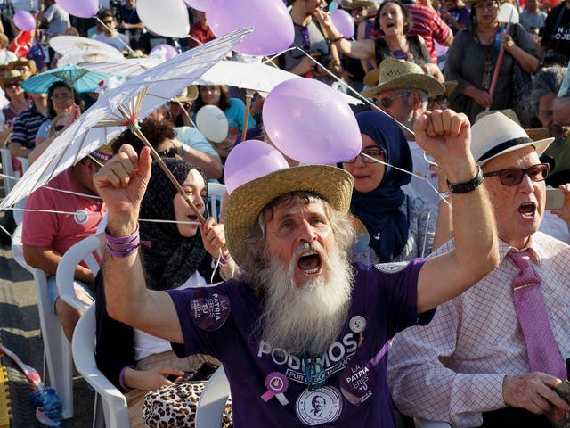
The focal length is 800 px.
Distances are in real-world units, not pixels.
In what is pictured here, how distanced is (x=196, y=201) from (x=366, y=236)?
0.80 metres

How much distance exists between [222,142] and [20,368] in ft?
8.24

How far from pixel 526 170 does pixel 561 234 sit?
897 millimetres

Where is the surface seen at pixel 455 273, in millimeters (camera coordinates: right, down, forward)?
(489, 170, 2291)

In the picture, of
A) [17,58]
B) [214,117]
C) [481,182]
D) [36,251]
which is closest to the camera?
[481,182]

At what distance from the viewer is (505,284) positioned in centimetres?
275

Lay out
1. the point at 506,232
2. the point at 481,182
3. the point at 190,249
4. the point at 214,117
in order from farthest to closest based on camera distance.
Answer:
the point at 214,117 > the point at 190,249 > the point at 506,232 > the point at 481,182

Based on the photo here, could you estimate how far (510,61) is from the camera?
656 centimetres

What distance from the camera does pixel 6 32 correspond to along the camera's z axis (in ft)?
47.7

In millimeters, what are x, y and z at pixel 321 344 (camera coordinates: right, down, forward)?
(110, 389, 2381)

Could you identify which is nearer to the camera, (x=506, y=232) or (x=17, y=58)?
(x=506, y=232)

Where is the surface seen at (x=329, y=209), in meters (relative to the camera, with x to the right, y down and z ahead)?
(0.15, -0.02, 2.58)

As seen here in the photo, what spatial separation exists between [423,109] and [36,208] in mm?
2338

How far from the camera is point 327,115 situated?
282 cm

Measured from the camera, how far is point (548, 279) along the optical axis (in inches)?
111

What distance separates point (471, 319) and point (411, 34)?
4.60 m

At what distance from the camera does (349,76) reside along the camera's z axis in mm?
8375

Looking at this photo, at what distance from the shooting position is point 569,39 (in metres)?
6.93

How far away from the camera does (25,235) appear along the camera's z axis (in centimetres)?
430

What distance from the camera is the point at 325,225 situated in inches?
99.7

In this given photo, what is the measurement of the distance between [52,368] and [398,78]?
254 cm

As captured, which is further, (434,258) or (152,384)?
(152,384)

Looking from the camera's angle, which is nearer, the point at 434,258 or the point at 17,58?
the point at 434,258
